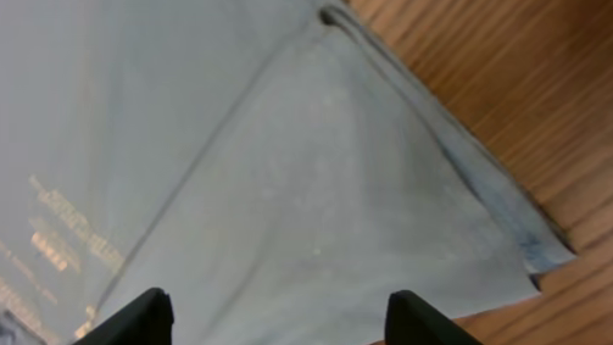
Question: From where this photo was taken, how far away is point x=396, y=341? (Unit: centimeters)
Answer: 9.0 centimeters

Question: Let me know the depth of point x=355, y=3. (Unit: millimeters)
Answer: 163 millimeters

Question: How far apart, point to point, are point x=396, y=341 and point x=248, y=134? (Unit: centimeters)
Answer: 14.0 centimeters

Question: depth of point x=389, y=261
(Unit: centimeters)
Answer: 20.7 centimeters

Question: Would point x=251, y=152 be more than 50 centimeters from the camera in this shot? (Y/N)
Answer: N

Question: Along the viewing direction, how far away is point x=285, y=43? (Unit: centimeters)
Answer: 17.9 centimeters

